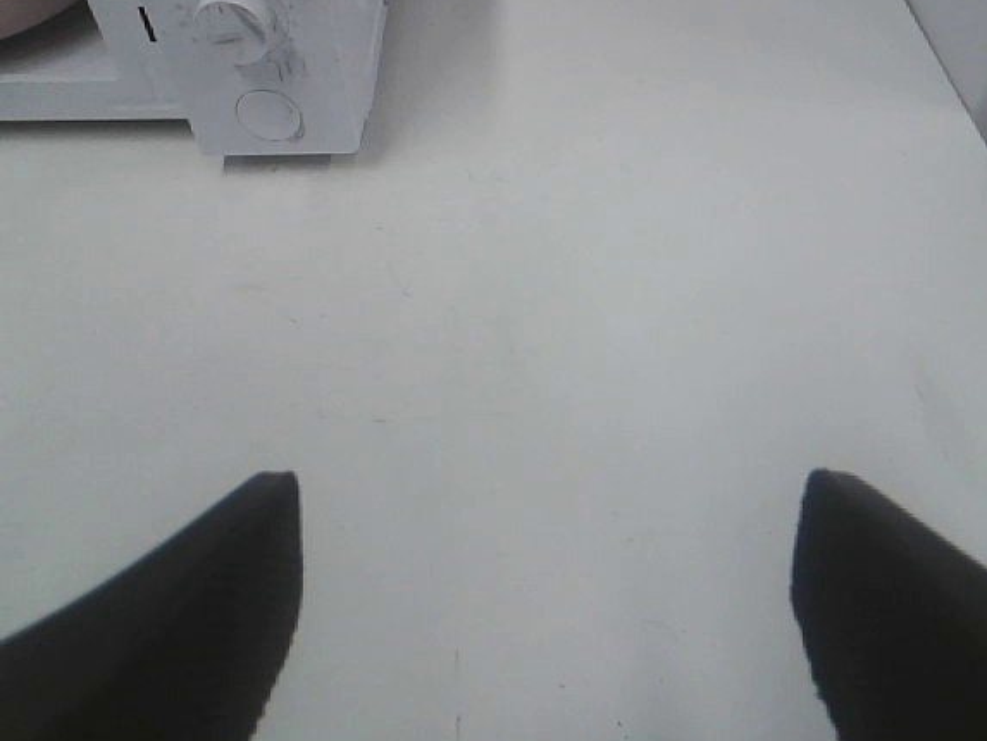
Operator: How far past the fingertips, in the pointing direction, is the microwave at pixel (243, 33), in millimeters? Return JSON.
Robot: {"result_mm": 351}
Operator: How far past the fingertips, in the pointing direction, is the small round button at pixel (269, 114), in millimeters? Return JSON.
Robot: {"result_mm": 398}
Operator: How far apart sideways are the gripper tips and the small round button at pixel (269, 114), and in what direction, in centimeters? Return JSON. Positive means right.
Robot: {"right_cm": -15.1}
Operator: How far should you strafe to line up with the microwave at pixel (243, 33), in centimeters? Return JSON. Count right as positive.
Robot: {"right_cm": -14.5}
